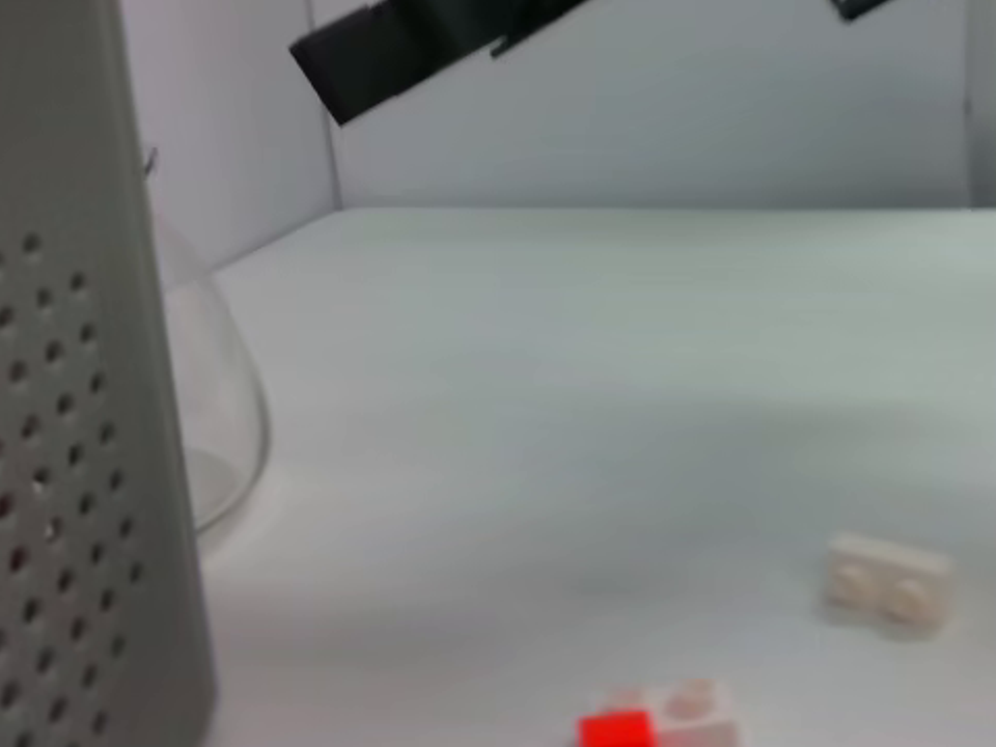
Input: What's the grasp width for the white block at (899, 582)?
1) 19 millimeters
2) 71 millimeters
3) 37 millimeters
Output: 1) 19 millimeters
Input: Please estimate the real-world length of the white block at (899, 582), taking its longest visible dimension.
1) 67 millimeters
2) 8 millimeters
3) 16 millimeters
4) 33 millimeters
Output: 4) 33 millimeters
